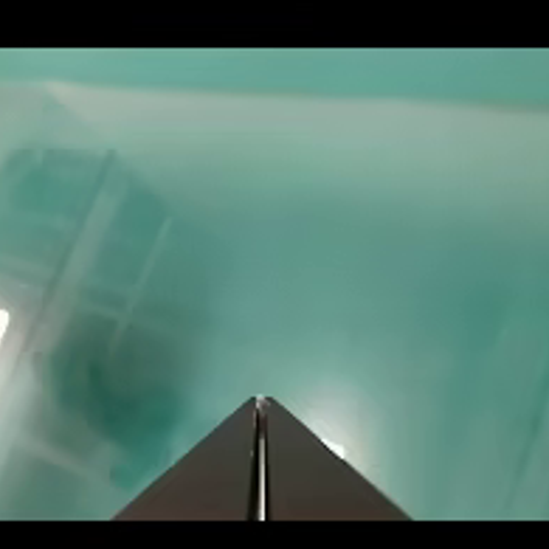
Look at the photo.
<question>What's the distance from my viewpoint to the spot at column 316, row 451? (in centimetres)</question>
<answer>13.3 cm.</answer>
<question>What is the direct line distance between the spot at column 330, row 480 and the spot at column 288, row 451? (in centimetres)</question>
<answer>1.6 cm.</answer>
<question>How far do you reckon the spot at column 297, row 474 is from the spot at column 308, row 463? (in centimetres)</question>
<answer>0.5 cm.</answer>
<question>Give me the direct distance from the spot at column 316, row 494 to the spot at column 316, row 451. (in centimetres)</question>
<answer>2.0 cm.</answer>
<question>How far away from the viewer does the spot at column 305, row 485 sit? (in centimetres)</question>
<answer>11.7 cm.</answer>
